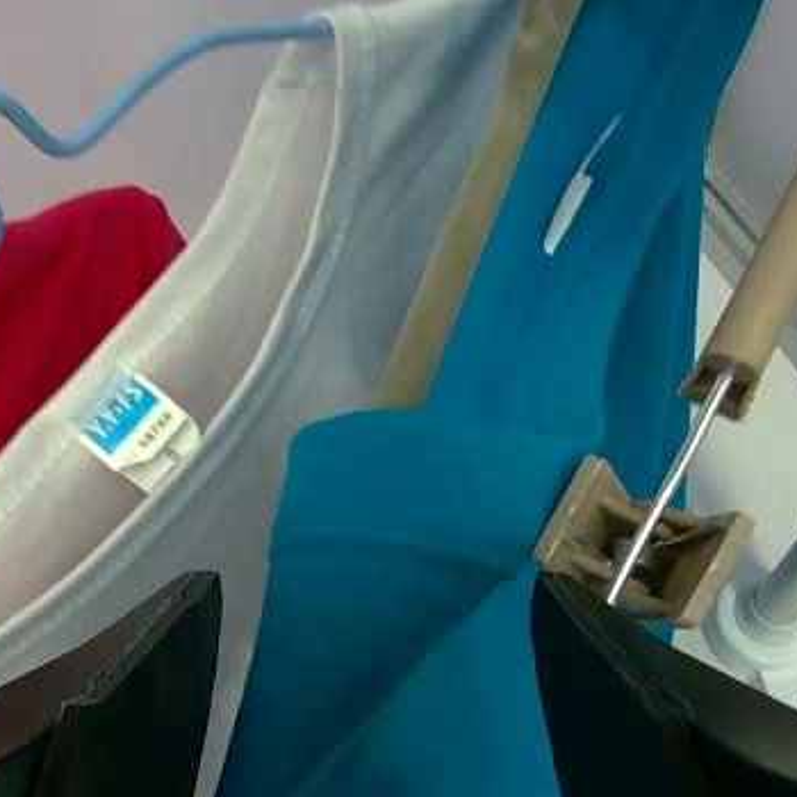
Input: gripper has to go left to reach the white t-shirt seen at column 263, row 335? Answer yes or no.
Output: Yes.
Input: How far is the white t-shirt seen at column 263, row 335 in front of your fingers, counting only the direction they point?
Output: ~0.122m.
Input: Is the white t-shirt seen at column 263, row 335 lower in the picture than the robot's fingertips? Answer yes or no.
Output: No.
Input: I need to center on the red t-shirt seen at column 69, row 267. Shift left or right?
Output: Left.
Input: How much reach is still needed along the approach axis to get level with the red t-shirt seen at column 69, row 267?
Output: ~0.155m.
